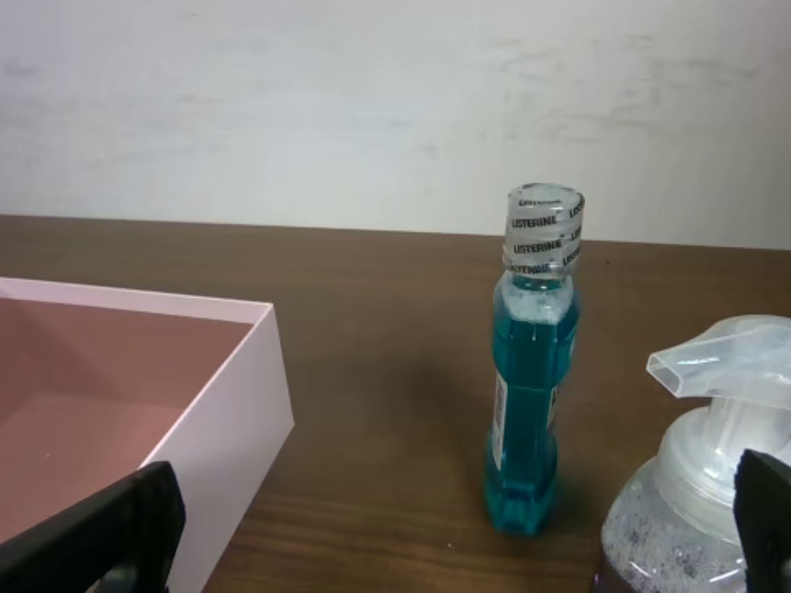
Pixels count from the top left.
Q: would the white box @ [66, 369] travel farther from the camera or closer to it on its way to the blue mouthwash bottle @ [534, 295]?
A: closer
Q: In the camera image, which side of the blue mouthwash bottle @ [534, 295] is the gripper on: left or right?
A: left
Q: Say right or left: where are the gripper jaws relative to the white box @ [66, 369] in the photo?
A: right
